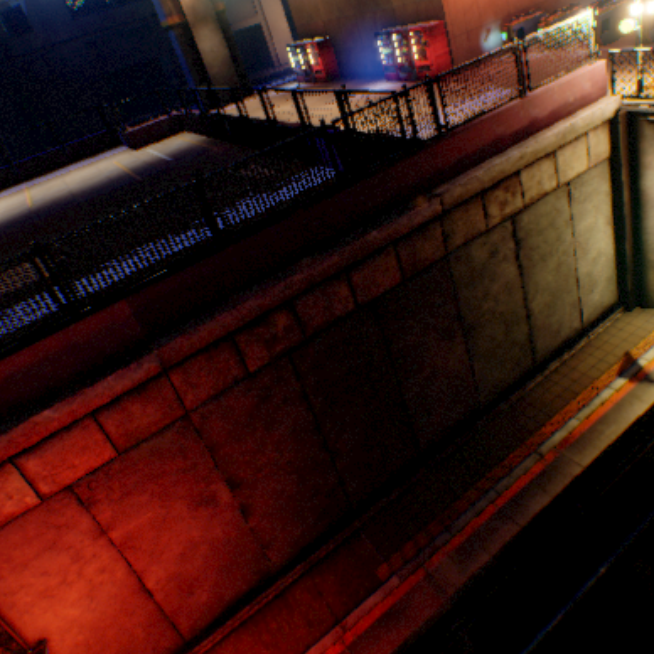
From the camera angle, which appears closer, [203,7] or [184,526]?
[184,526]

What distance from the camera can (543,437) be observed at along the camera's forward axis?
12.9 metres

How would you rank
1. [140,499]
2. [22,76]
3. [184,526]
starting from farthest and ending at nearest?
[22,76]
[184,526]
[140,499]

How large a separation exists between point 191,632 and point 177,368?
5.73m

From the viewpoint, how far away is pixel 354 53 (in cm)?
2415

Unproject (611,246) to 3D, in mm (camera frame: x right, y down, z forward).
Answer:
(7929, -2258, 14366)

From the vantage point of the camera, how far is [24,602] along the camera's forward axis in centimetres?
962

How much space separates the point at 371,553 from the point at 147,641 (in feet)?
14.8

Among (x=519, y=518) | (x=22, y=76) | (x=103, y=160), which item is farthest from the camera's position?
(x=22, y=76)

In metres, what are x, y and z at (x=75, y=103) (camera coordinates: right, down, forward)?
(-16.67, -14.98, 35.23)

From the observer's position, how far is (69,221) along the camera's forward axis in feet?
57.1

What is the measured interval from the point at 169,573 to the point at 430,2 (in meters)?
19.4

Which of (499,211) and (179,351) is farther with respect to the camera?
(499,211)

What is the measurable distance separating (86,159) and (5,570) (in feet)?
73.8

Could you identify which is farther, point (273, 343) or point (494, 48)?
point (494, 48)

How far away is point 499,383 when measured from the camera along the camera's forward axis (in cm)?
1391

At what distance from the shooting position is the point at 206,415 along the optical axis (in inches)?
393

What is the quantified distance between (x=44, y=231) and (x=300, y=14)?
17749mm

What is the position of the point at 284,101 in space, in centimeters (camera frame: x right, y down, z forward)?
(-205, -1096, 2503)

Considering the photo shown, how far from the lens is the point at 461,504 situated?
12.3 metres

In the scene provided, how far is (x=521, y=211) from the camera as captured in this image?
1211 centimetres

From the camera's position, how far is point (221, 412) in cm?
1010

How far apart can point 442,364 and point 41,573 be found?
8.40 metres
